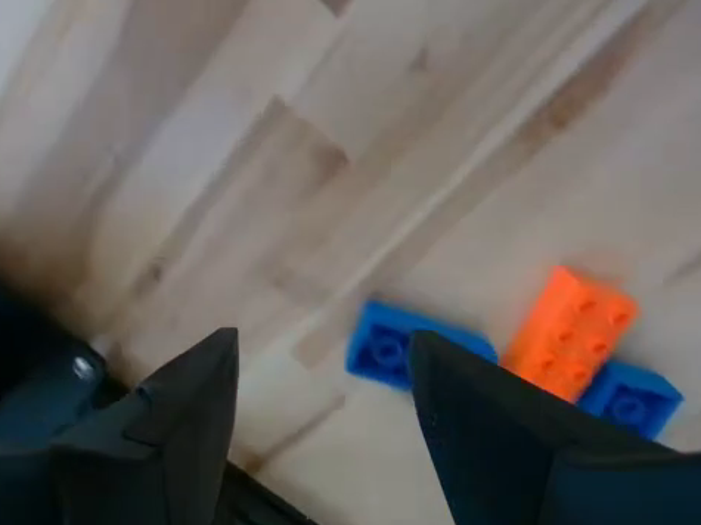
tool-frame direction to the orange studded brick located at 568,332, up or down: Down.
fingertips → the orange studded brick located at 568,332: 15.4 centimetres.
